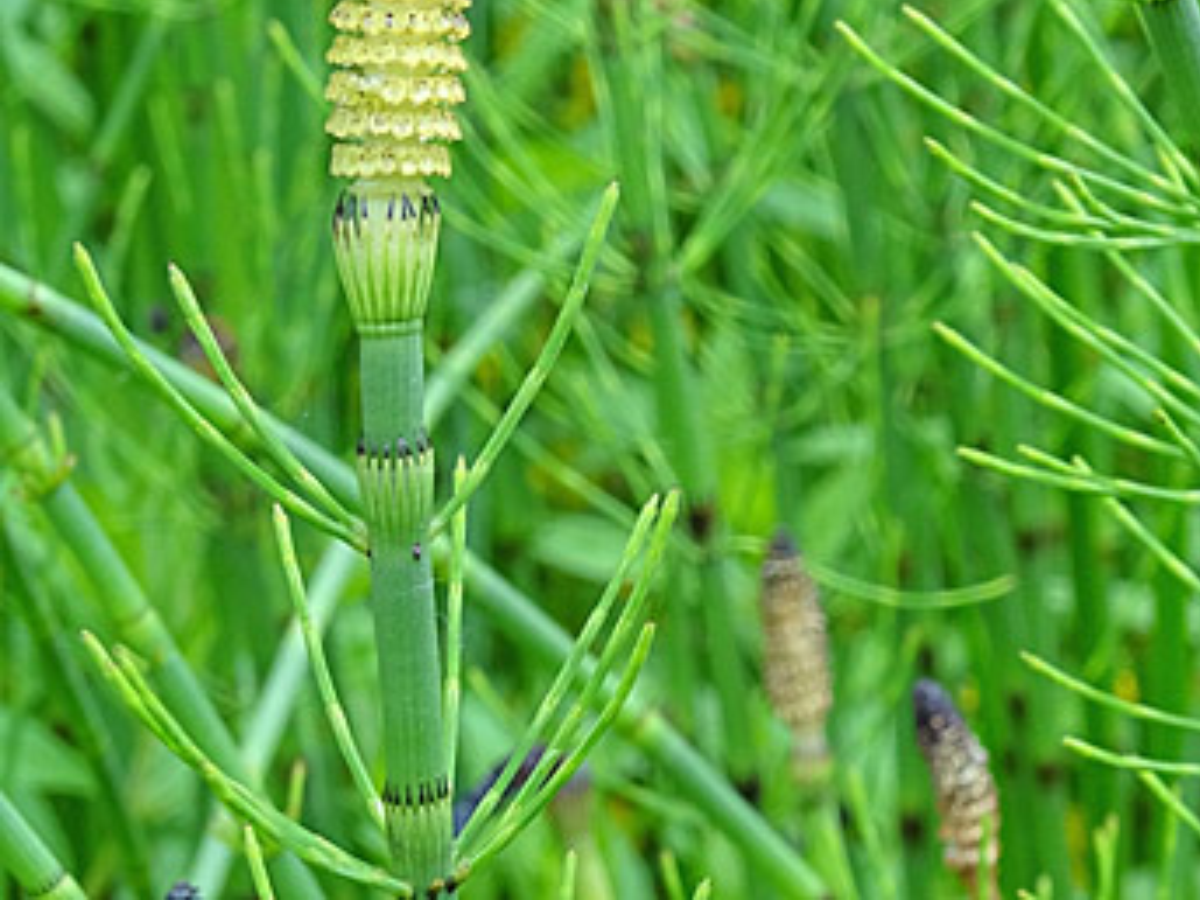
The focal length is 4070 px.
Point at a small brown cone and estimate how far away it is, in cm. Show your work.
Pixel: (795, 656)
Edge pixels: (778, 530), (813, 782)
Size in pixels = sqrt((813 - 778)^2 + (782 - 530)^2) = 254 px
Actual size: about 2.4 cm
Distance from the camera = focal length * actual size / size in pixels = 4070 * 2.4 / 254 = 38.5 cm
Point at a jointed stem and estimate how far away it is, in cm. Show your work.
Pixel: (400, 541)
Edge pixels: (379, 190), (421, 891)
Size in pixels = sqrt((421 - 379)^2 + (891 - 190)^2) = 702 px
Actual size: about 4.3 cm
Distance from the camera = focal length * actual size / size in pixels = 4070 * 4.3 / 702 = 24.9 cm
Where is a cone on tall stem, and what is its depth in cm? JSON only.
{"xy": [393, 302], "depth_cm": 24.8}
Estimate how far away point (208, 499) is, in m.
0.49
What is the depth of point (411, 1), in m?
0.24
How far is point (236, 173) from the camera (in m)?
0.50
